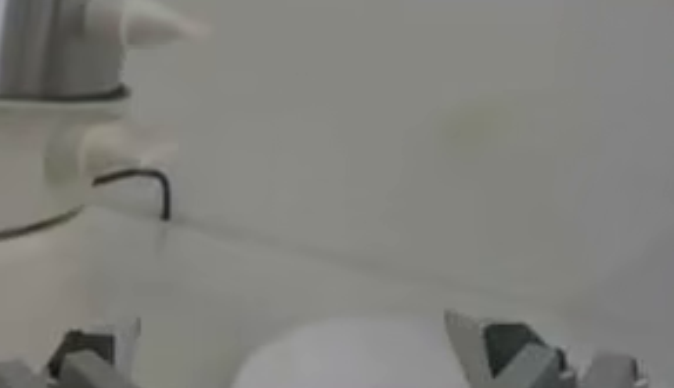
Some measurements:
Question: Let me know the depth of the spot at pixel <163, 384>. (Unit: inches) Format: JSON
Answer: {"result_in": 16.4}

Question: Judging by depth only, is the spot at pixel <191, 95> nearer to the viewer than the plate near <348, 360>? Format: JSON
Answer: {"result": false}

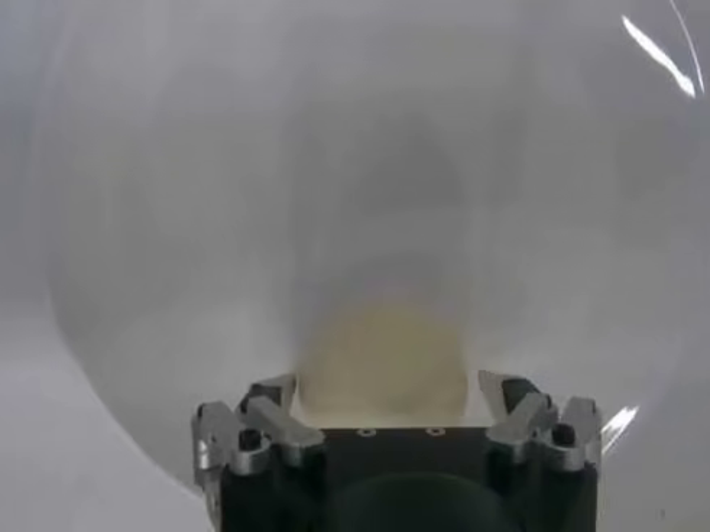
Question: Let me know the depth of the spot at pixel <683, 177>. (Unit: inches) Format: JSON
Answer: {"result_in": 9.7}

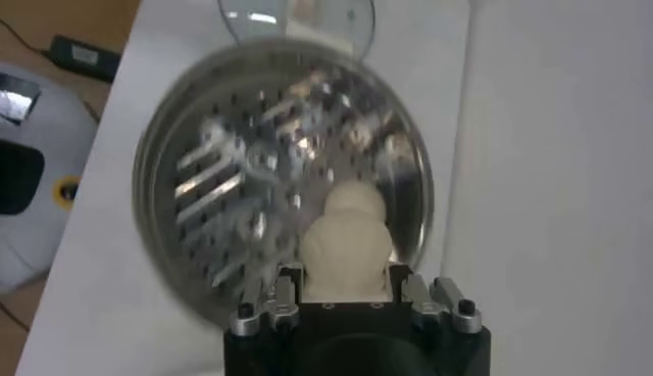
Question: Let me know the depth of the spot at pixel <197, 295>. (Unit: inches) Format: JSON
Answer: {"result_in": 13.0}

